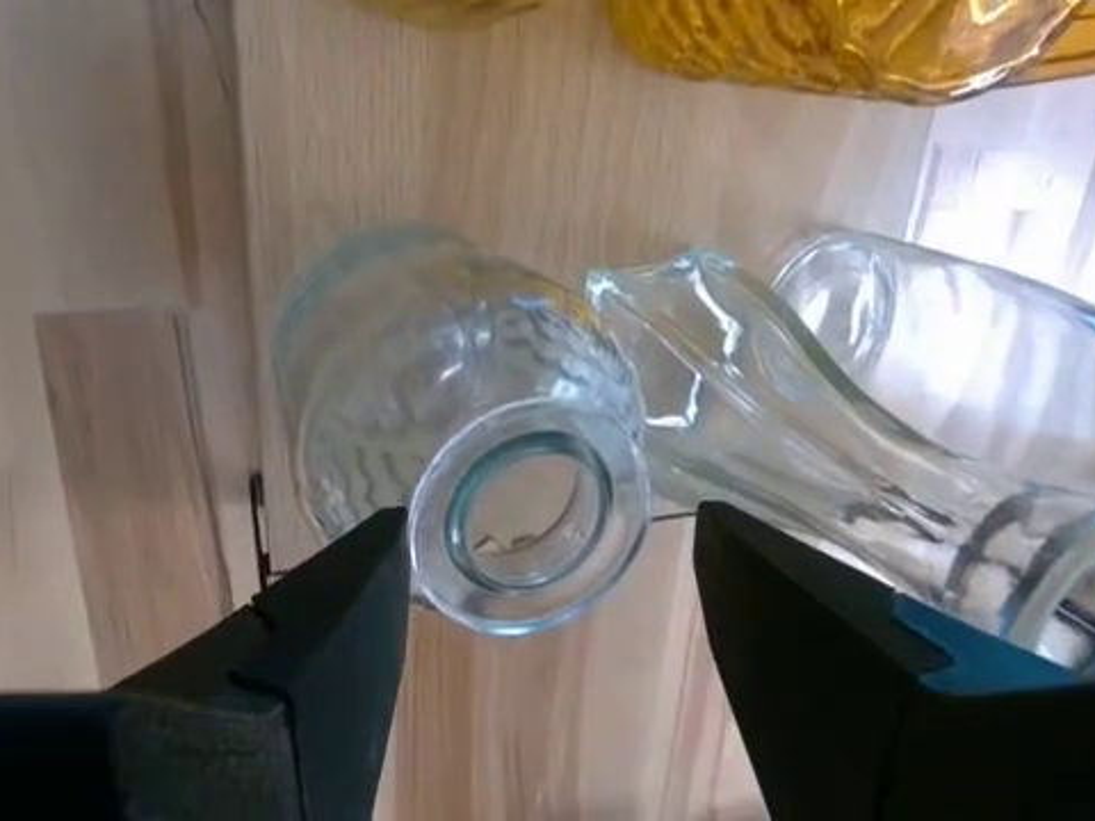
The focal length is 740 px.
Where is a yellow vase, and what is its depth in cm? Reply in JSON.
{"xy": [897, 49], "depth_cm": 11.4}
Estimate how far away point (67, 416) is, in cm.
20.9
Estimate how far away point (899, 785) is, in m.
0.06
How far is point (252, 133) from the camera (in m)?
0.16
